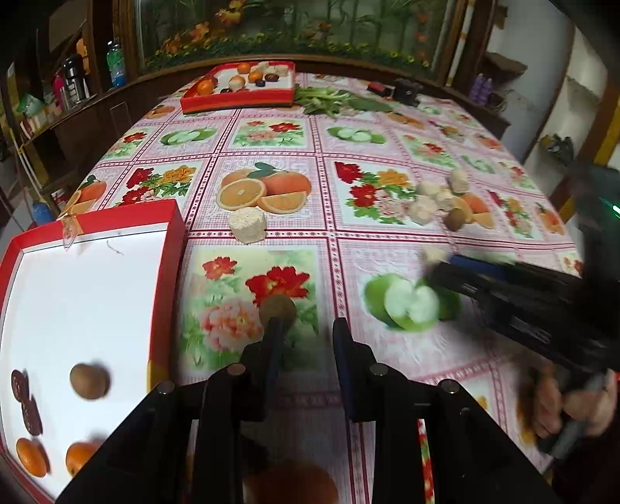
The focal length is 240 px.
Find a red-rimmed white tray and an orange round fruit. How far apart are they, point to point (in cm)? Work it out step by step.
Red-rimmed white tray: at (106, 275), depth ~ 13.4 cm
Orange round fruit: at (242, 193), depth ~ 20.8 cm
Difference in the image plane ~ 11.8 cm
Depth difference = 20.8 - 13.4 = 7.4 cm
Straight-line distance = sqrt(difference in the image plane**2 + depth difference**2) = sqrt(11.8**2 + 7.4**2) = 13.9 cm
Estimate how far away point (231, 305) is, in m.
0.147
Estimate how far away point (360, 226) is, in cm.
19.7
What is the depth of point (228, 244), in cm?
17.4
